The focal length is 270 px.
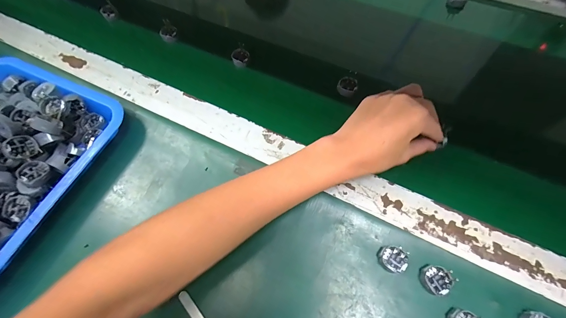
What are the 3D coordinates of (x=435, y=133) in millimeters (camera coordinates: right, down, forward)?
(173, -29, 309)

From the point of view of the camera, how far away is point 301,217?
1.023 feet

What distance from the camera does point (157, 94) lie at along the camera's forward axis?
406mm

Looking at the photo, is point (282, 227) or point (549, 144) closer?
point (282, 227)

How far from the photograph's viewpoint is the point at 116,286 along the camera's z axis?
7.64 inches

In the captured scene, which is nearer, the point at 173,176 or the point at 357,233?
the point at 357,233

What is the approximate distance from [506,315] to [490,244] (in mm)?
67

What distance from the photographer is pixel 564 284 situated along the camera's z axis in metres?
0.28

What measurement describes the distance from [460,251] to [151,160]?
0.38 meters

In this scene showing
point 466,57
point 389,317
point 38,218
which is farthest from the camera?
point 466,57

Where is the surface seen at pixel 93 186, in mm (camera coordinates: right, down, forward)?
(-246, 35, 352)

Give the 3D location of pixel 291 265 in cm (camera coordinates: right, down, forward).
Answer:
(1.0, 11.9, 30.4)

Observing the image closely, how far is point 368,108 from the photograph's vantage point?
0.998 feet

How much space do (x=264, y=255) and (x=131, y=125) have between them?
0.27 metres

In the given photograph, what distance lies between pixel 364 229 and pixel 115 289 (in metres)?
0.24

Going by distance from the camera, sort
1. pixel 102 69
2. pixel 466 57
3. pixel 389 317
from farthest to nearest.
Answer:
pixel 466 57
pixel 102 69
pixel 389 317

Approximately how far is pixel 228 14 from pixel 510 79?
105.6 cm

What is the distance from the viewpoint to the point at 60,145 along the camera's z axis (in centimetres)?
34.8

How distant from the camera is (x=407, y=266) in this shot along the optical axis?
0.923 feet

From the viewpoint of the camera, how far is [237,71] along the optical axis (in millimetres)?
451

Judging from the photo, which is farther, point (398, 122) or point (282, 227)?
point (282, 227)

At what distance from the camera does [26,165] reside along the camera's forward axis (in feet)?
1.02

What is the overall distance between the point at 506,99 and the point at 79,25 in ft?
3.02
